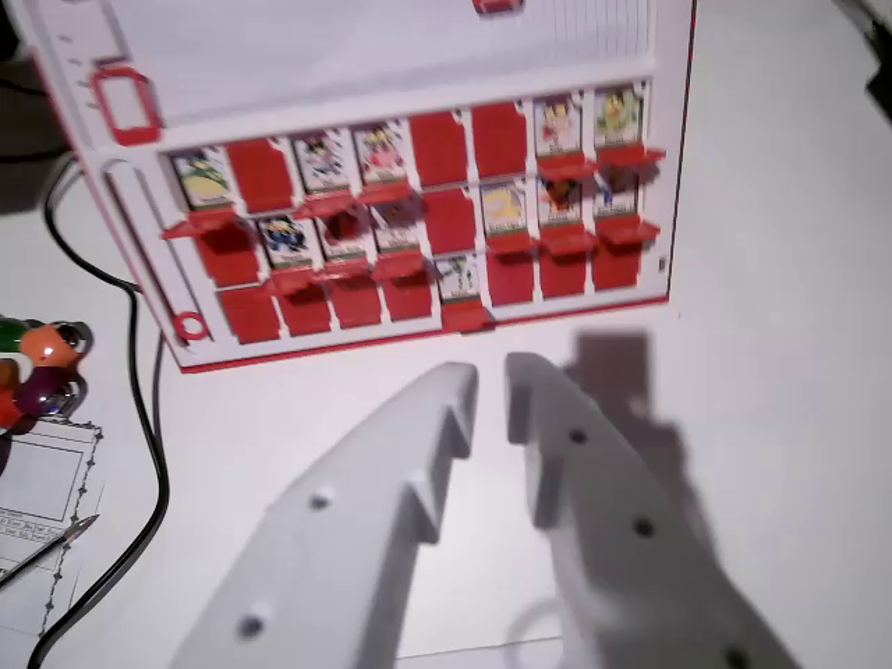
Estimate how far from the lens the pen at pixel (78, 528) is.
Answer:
28.5 cm
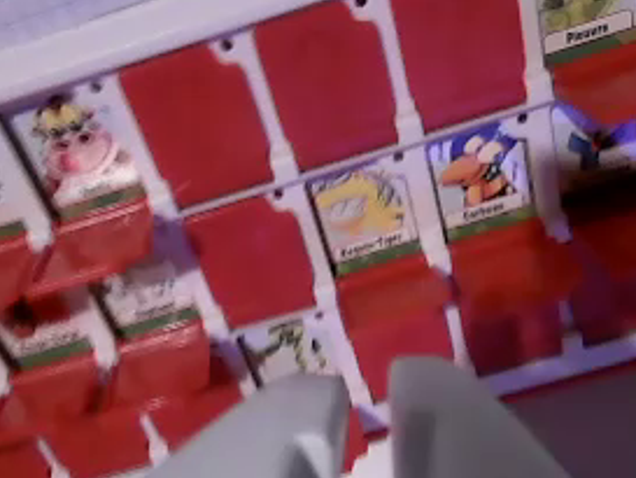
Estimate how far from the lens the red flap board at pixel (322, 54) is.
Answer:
17.9 cm
